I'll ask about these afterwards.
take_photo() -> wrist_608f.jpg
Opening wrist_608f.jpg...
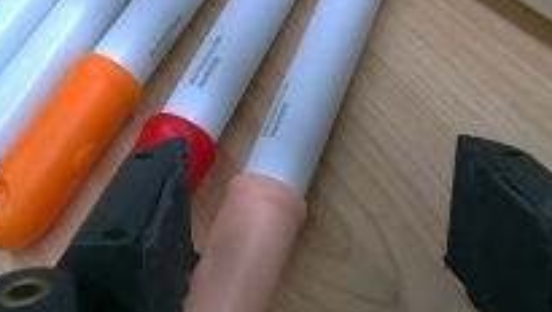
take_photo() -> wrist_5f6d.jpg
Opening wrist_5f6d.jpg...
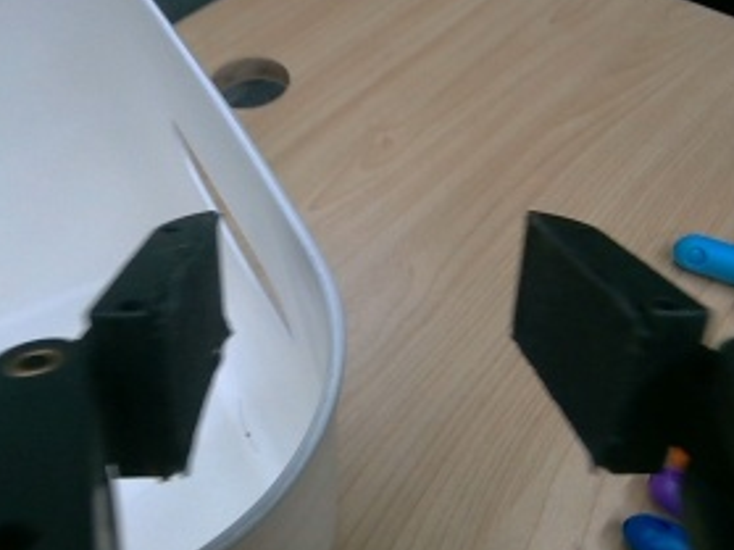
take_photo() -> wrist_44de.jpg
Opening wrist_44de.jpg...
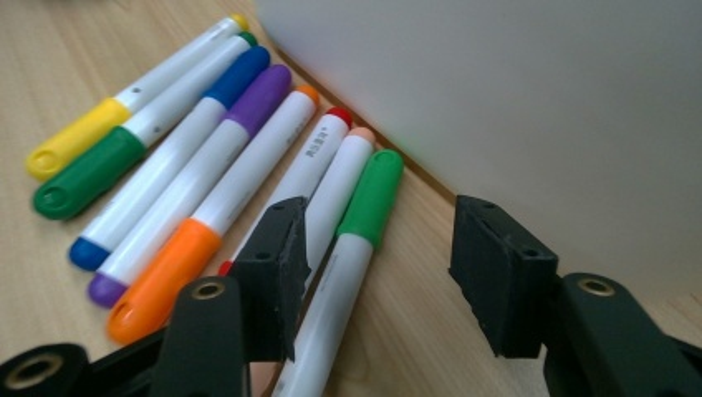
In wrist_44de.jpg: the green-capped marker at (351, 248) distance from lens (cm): 13.5
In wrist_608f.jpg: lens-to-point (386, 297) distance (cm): 12.2
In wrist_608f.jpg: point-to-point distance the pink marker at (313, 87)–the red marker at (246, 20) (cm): 2.5
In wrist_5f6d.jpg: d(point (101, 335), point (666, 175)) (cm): 30.7
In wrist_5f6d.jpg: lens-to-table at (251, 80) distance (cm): 34.5
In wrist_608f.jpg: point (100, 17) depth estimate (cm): 14.6
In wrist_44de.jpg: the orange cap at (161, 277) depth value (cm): 12.6
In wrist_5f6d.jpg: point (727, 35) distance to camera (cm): 37.2
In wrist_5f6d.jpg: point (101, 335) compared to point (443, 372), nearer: point (101, 335)
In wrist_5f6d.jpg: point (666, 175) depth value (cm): 30.6
